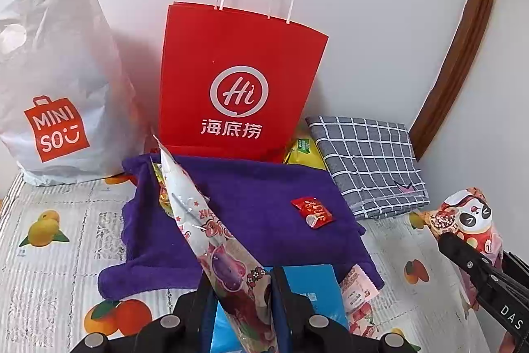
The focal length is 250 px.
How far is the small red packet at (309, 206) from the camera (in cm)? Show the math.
Physical span ≈ 6.0 cm
Edges: (302, 197), (324, 225)
Apparent span = sqrt((324 - 302)^2 + (225 - 197)^2) = 36 px
Distance = focal length * physical span / apparent span = 250 * 6.0 / 36 = 41.7 cm
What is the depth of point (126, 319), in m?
0.24
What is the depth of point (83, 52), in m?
0.20
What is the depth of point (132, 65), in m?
0.37
